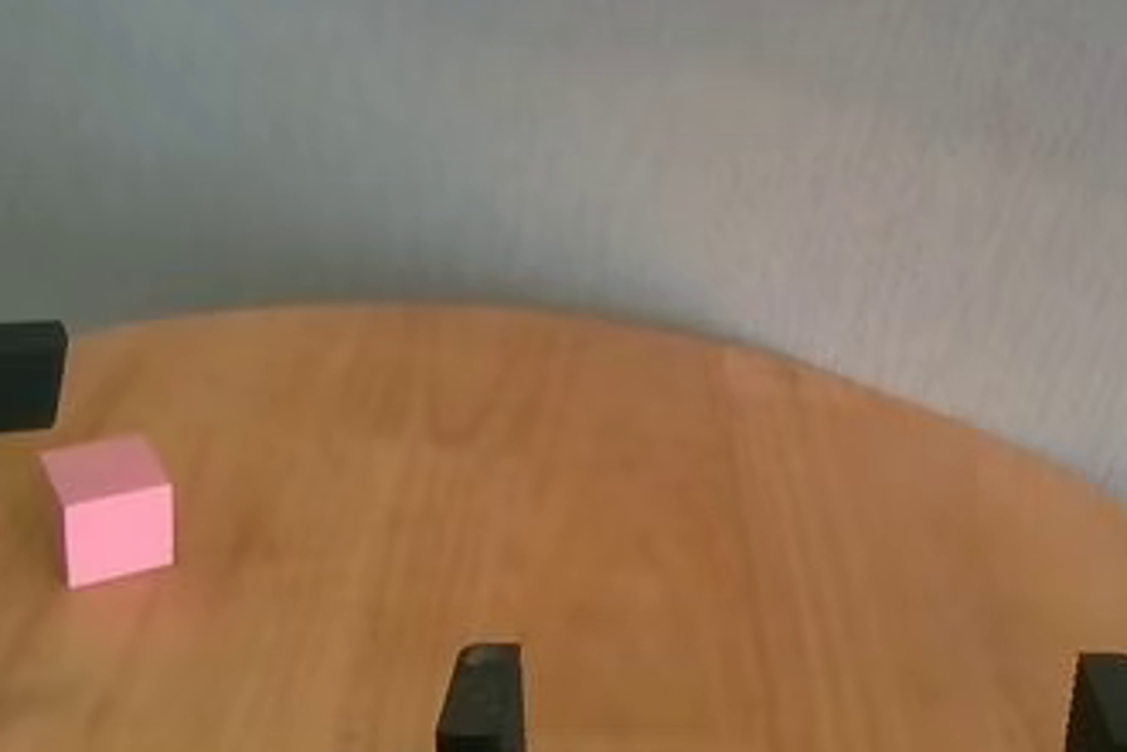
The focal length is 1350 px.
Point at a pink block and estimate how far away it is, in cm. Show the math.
Location: (110, 488)
Edges: (100, 444), (128, 573)
Span in pixels = √((128 − 100)² + (573 − 444)²) = 132 px
Real span ≈ 4.0 cm
Distance from the camera = focal length × real span ÷ span in pixels = 1350 × 4.0 ÷ 132 = 40.9 cm
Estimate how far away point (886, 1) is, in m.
0.53
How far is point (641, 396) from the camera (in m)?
0.55
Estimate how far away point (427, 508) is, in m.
0.46
